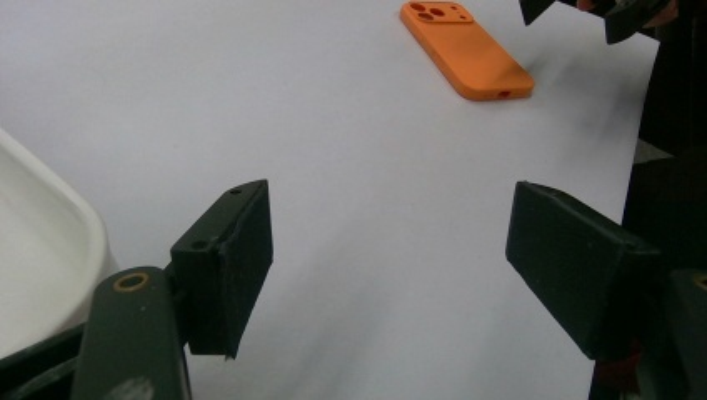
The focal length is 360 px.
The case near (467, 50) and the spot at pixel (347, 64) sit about 12 cm from each other.
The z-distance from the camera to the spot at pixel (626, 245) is 7 cm.
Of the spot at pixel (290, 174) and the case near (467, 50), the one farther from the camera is the case near (467, 50).
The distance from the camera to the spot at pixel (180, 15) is 31 cm.
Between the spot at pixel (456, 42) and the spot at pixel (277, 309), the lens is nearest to the spot at pixel (277, 309).
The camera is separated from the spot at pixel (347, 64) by 30 cm.
